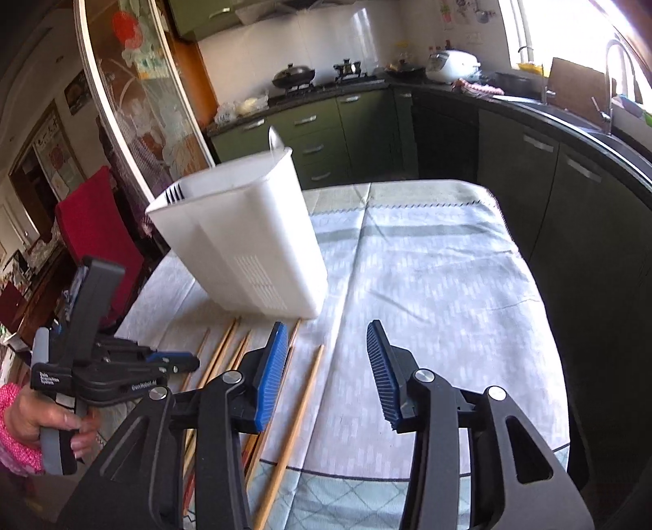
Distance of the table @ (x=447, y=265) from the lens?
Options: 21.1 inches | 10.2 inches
10.2 inches
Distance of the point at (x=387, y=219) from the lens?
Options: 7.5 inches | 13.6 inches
13.6 inches
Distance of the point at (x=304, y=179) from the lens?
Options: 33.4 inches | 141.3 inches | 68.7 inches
68.7 inches
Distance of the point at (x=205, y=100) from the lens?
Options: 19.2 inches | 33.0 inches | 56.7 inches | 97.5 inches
56.7 inches
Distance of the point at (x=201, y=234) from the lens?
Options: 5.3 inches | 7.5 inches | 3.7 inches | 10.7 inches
7.5 inches
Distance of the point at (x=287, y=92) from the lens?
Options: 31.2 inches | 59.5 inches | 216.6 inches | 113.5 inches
59.5 inches
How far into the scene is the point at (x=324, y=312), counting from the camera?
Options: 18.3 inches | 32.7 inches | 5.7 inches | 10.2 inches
10.2 inches
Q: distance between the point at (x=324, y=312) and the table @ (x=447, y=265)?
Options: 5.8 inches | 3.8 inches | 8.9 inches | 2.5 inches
5.8 inches
